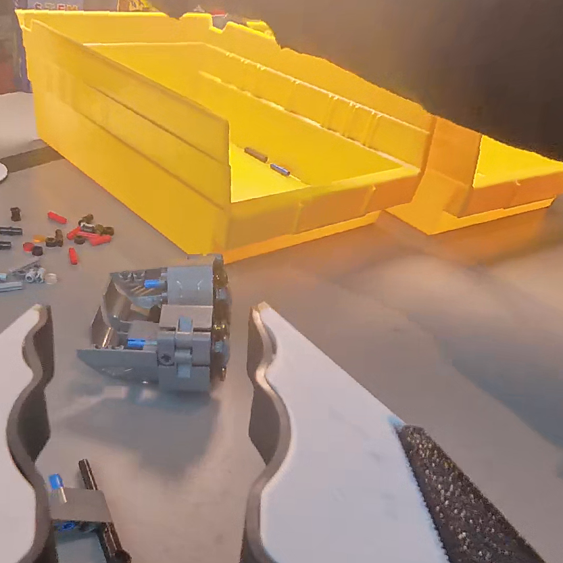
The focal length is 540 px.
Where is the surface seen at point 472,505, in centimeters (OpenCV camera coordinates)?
(2.7, 3.4, 8.3)

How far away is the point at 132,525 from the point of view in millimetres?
197

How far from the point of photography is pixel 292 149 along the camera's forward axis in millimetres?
553

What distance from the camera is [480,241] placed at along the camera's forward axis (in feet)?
1.720

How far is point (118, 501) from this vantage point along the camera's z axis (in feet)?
0.672

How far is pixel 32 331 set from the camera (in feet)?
0.366

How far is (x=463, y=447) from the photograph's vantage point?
0.953 ft

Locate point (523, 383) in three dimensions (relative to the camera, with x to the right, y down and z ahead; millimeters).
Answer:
(135, 65, 352)

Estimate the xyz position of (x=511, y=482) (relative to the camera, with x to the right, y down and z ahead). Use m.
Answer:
(0.106, 0.099, 0.278)

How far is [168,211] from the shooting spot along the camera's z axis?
0.387m

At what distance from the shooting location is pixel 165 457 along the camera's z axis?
0.231 metres

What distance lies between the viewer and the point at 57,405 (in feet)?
0.784
